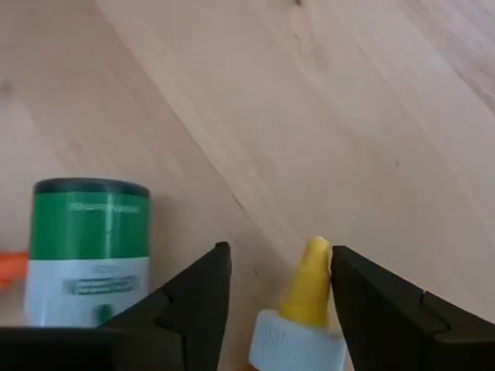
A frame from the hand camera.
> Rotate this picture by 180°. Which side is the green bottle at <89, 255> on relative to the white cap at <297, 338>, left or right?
Right.
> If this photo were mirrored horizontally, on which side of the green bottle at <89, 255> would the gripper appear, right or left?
Left.
